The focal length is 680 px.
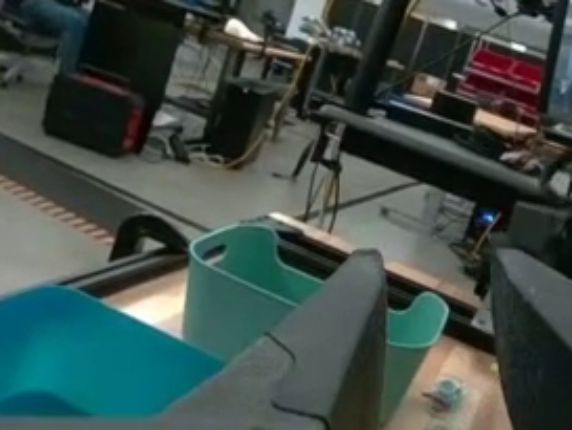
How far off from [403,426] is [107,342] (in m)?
0.23

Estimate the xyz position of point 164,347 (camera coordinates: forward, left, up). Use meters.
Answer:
(0.428, 0.071, -0.078)

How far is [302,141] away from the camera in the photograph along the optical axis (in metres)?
5.70

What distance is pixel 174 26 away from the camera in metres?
4.31

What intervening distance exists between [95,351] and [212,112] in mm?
4372

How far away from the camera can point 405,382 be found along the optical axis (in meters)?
0.50

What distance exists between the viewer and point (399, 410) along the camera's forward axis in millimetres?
555

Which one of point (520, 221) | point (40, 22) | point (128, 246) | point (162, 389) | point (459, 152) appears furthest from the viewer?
point (40, 22)

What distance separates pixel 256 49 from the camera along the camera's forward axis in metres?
4.74

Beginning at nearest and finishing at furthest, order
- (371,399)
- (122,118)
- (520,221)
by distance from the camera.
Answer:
(371,399), (520,221), (122,118)

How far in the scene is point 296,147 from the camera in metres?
5.52

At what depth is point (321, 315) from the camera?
0.08m

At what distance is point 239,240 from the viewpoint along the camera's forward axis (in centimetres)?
62.7

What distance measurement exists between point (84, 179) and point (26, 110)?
1266mm

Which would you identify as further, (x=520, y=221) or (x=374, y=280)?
(x=520, y=221)

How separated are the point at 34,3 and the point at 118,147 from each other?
1.35 meters

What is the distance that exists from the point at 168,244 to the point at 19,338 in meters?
0.27

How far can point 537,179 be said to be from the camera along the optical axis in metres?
1.04

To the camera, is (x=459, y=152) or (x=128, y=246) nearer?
(x=128, y=246)

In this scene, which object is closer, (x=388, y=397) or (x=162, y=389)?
(x=162, y=389)

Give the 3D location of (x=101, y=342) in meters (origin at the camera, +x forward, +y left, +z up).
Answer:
(0.442, 0.111, -0.077)

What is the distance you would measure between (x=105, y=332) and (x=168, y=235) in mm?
264

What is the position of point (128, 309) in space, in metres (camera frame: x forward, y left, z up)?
(0.594, 0.127, -0.077)
